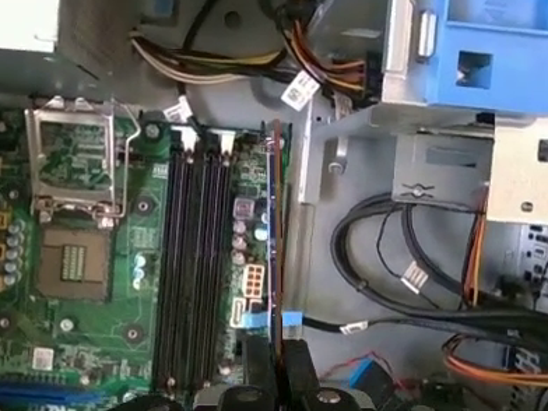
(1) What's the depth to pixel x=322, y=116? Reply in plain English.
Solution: I'd say 32.6 cm.
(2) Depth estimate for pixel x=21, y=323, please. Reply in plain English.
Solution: 31.4 cm or so.
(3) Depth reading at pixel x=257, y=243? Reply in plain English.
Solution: The depth is 32.0 cm.
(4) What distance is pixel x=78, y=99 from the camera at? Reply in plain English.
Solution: 28.0 cm or so.
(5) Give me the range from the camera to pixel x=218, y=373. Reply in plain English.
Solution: Around 32.4 cm.
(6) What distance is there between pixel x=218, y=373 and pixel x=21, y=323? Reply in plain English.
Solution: Straight line: 11.8 cm.
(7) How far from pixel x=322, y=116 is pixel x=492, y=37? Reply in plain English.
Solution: Estimated: 16.1 cm.
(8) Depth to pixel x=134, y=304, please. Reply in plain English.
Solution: Estimated at 31.9 cm.
